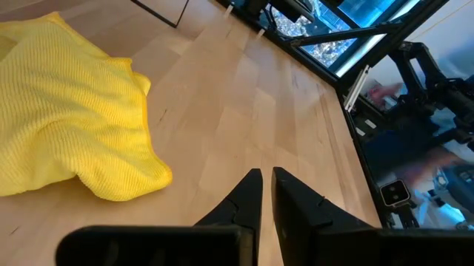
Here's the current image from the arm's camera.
* **required lateral move for the crumpled yellow cloth @ (67, 137):** Left.
